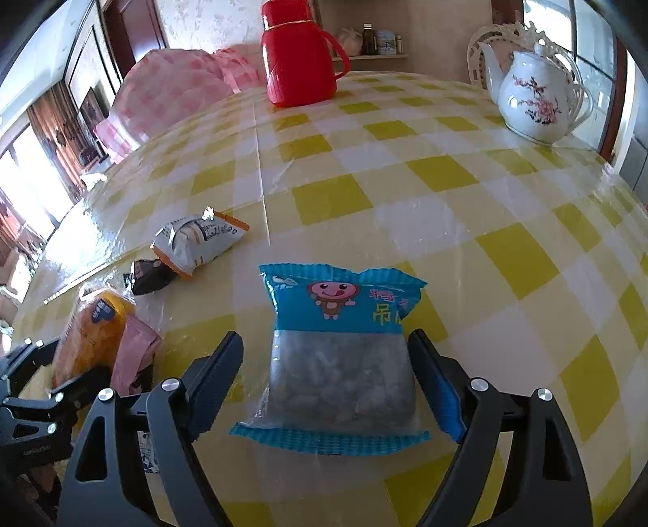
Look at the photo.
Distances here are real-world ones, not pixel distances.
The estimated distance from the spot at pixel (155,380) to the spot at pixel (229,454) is 7.0 centimeters.
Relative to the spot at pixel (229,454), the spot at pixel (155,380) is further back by 2.7 centimeters.
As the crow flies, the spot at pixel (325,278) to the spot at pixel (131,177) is 49.2 centimeters.
